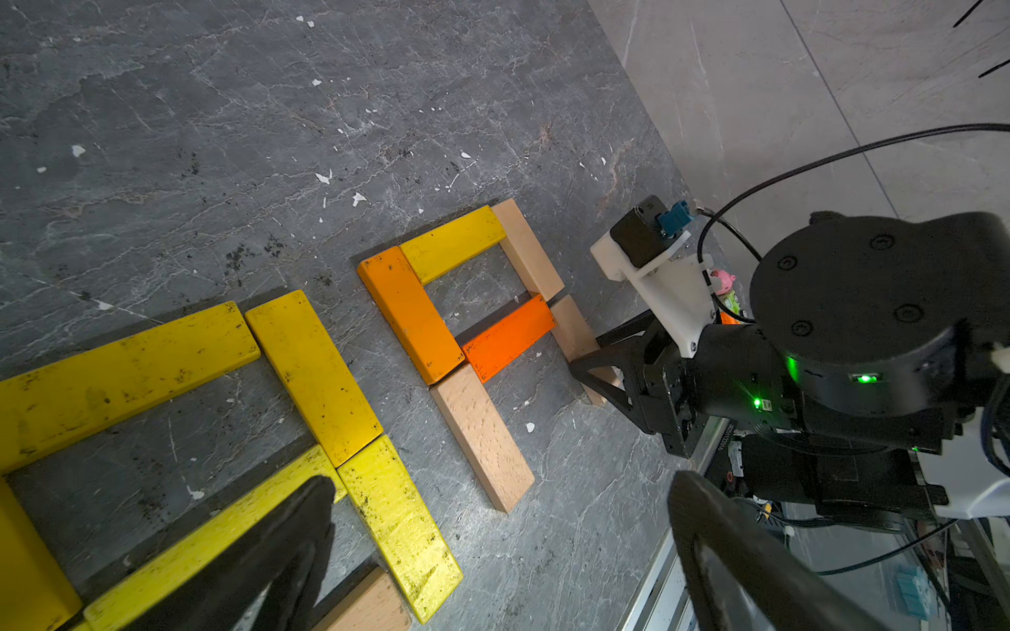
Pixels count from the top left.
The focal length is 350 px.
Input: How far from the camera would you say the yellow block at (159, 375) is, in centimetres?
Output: 15.8 cm
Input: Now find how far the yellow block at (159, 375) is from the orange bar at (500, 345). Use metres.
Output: 0.184 m
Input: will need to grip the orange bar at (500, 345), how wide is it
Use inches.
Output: 1.1 in
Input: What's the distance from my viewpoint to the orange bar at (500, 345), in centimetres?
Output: 26.2 cm
